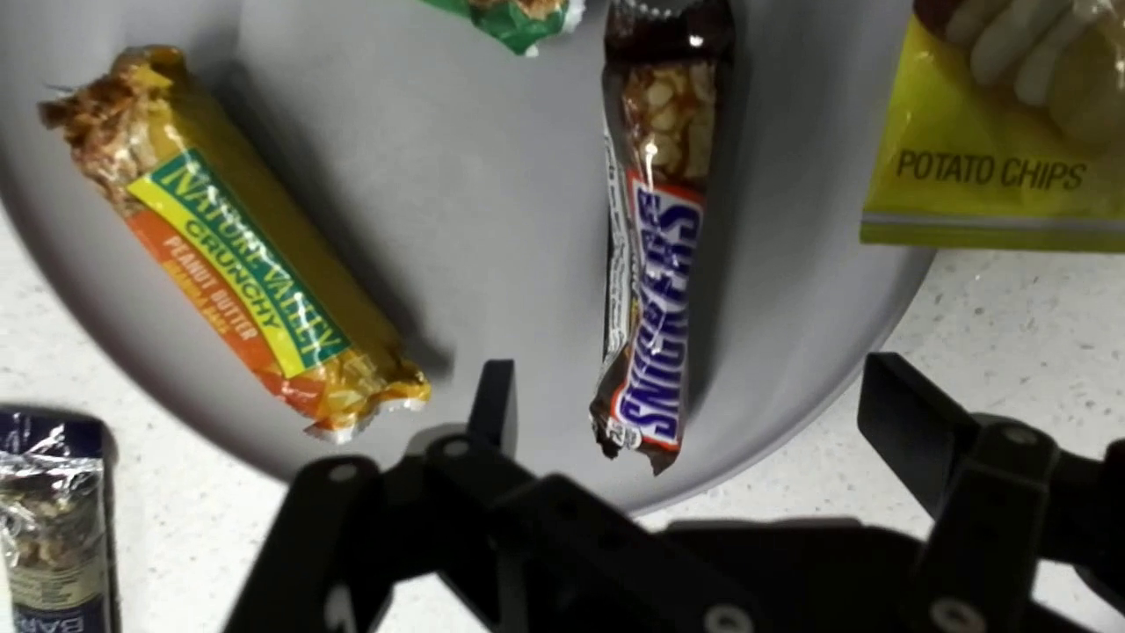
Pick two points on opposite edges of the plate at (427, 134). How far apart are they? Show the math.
Real size: about 26.2 cm
Edge pixels: (32, 255), (930, 255)
Size in pixels = 930 - 32 = 898 px
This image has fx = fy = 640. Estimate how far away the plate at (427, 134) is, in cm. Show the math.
Distance from the camera = focal length * real size / size in pixels = 640 * 26.2 / 898 = 18.7 cm
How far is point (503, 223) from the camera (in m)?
0.193
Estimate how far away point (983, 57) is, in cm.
12.9
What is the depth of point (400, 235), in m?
0.196
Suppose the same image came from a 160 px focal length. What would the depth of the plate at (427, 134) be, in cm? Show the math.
Distance from the camera = focal length * real size / size in pixels = 160 * 26.2 / 898 = 4.7 cm
